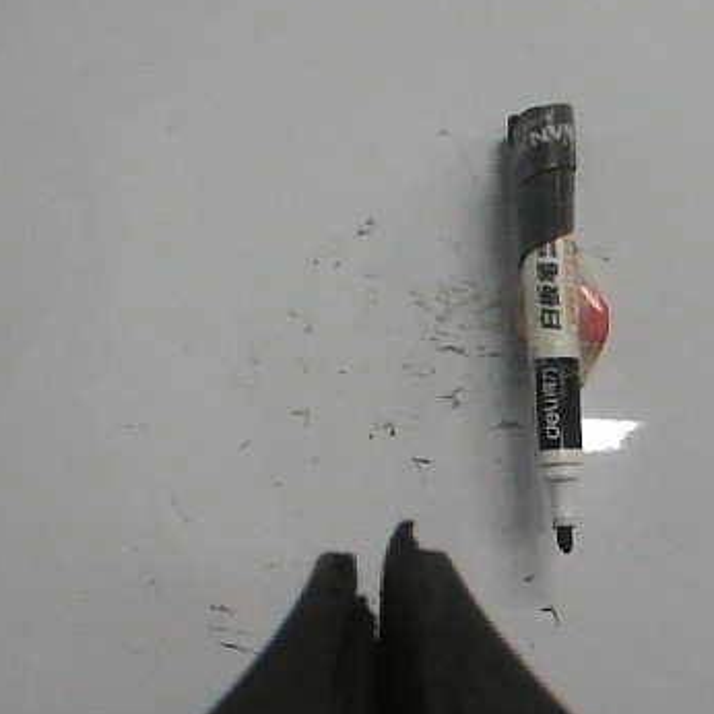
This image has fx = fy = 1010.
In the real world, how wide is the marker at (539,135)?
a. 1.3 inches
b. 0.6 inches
b. 0.6 inches
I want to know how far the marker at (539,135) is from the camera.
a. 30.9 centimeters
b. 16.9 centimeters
a. 30.9 centimeters
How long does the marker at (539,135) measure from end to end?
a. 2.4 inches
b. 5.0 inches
b. 5.0 inches
